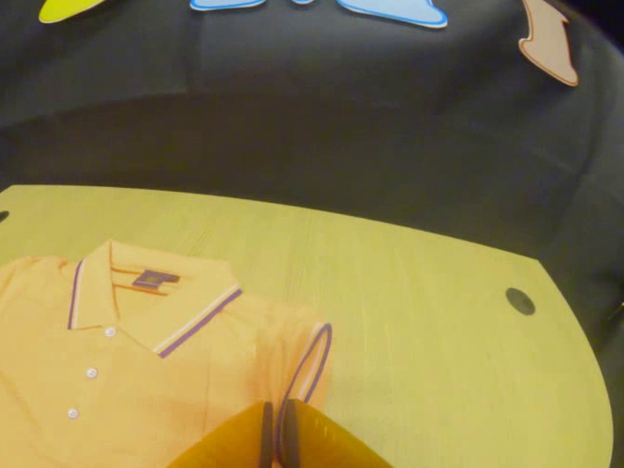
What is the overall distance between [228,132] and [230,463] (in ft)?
1.331

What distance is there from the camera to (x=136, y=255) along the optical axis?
27.1 cm

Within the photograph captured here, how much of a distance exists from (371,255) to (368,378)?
18.5cm

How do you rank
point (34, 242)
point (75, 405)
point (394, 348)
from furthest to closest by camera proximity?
point (34, 242)
point (394, 348)
point (75, 405)

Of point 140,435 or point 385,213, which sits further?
point 385,213

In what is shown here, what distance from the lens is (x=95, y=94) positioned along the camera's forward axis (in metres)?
0.325

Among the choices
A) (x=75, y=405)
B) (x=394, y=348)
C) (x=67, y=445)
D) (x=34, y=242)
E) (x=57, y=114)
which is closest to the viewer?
(x=67, y=445)

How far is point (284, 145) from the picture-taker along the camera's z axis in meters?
0.388

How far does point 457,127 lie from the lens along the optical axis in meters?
0.360

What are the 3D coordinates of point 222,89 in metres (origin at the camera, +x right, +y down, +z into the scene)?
(-0.109, -0.226, 0.342)

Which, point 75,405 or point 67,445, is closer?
point 67,445

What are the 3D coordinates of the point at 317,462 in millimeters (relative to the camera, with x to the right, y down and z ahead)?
(5, 88, 73)

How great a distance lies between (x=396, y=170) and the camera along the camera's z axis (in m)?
0.402

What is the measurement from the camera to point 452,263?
37.9cm

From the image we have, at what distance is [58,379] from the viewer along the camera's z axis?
5.28 inches

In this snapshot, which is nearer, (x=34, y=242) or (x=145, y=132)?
(x=34, y=242)

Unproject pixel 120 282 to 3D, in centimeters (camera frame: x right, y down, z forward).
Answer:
(-18.0, 4.6, 23.5)

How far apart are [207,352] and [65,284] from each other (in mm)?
173

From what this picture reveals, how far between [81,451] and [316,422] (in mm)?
164

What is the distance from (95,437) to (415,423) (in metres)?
0.235

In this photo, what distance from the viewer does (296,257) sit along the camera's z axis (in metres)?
0.331

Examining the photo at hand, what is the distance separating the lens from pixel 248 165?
0.404 m

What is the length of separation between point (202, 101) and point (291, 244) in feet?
0.834
